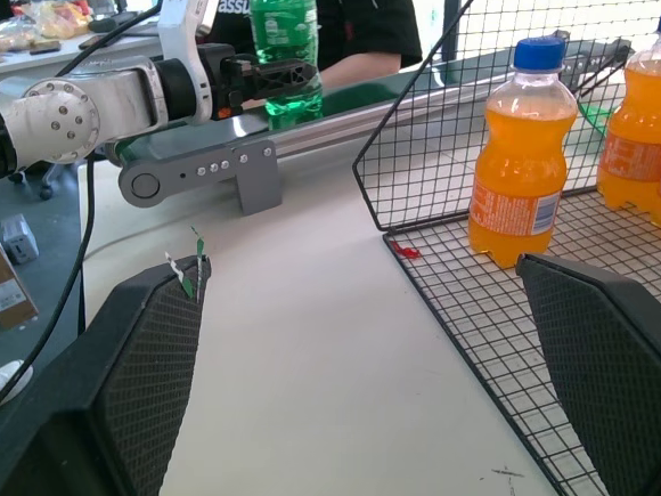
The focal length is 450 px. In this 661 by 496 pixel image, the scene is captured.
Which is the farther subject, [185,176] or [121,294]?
[185,176]

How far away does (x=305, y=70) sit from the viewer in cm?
42.2

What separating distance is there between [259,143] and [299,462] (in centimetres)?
27.6

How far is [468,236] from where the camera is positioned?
363 mm

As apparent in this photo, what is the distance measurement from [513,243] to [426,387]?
0.428ft

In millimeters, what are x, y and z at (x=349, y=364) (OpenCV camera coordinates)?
(12, 72, 279)

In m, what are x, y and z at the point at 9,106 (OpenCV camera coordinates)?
(-0.208, -0.092, 0.284)

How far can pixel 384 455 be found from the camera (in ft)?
0.754

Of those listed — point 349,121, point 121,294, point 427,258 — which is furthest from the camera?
point 349,121

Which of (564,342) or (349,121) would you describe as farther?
(349,121)

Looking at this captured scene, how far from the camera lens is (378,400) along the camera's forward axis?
0.256m

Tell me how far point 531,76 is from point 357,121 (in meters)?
0.209

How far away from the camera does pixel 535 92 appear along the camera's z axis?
28.1cm

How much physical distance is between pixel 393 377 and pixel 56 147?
27.5cm

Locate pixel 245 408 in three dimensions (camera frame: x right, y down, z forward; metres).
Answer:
(-0.048, 0.092, 0.258)

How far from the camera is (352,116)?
45.5 centimetres

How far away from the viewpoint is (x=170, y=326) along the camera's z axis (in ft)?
0.255

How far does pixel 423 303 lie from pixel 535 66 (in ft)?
0.553

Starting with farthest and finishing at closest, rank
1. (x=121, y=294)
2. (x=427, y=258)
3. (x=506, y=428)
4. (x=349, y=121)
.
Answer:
(x=349, y=121)
(x=427, y=258)
(x=506, y=428)
(x=121, y=294)

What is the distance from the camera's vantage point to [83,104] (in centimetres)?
31.2

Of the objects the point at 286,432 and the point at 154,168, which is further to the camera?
the point at 154,168

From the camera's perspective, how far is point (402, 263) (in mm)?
351

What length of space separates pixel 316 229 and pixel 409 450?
221 mm
